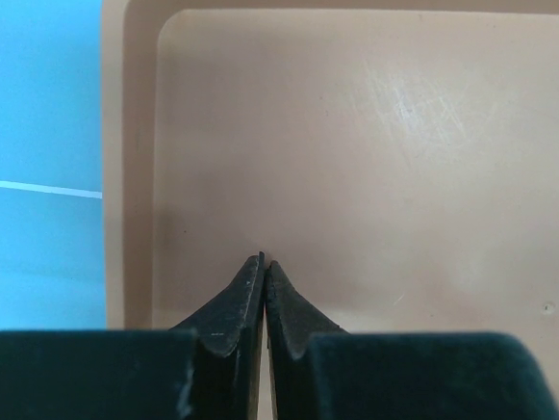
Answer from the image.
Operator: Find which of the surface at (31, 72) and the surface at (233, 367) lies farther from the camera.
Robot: the surface at (31, 72)
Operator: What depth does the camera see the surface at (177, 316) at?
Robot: 15.9 cm
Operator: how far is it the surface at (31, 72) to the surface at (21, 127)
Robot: 2.3 cm
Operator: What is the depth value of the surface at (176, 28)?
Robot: 13.1 cm
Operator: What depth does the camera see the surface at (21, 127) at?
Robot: 15.7 cm
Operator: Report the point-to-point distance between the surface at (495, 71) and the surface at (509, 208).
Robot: 4.9 cm
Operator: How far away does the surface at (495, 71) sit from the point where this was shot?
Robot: 13.1 cm
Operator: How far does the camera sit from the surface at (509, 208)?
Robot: 14.2 cm
